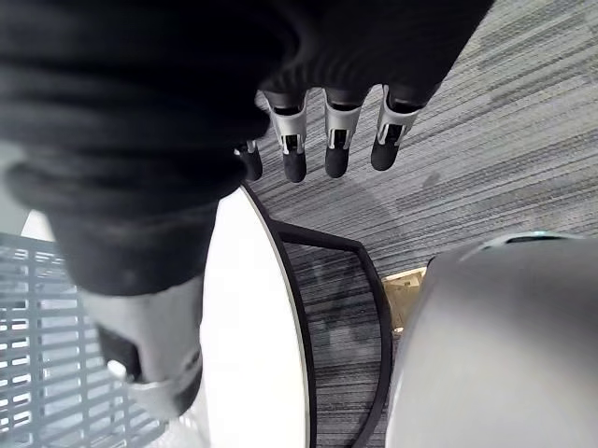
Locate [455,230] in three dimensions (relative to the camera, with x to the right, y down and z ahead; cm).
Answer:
(33.7, -1.1, 57.8)

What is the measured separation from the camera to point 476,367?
5.46 inches

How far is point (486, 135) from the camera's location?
56.8cm

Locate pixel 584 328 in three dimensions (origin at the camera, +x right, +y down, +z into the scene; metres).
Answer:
(0.130, 0.041, 0.122)

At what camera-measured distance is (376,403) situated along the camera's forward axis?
0.587 metres

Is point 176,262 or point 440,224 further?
point 440,224

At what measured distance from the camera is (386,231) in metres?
0.640

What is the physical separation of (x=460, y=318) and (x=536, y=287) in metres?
0.042

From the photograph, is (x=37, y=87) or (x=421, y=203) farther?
(x=421, y=203)

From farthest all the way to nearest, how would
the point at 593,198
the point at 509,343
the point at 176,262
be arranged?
the point at 593,198 → the point at 509,343 → the point at 176,262

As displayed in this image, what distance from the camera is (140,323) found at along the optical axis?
0.065 m

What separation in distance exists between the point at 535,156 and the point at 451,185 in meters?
0.148

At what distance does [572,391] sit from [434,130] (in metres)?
0.613

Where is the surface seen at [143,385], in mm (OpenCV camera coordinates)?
(-39, 40, 75)

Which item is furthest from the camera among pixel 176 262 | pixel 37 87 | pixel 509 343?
pixel 509 343

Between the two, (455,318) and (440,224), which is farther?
(440,224)

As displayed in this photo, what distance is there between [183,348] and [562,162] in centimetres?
70.1

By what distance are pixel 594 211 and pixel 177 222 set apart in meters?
0.701

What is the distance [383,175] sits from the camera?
25.74 inches

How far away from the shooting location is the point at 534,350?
0.125 metres

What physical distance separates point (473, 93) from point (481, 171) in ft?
0.545

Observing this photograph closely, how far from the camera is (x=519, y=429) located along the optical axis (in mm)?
112

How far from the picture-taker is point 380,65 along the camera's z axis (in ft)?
0.233
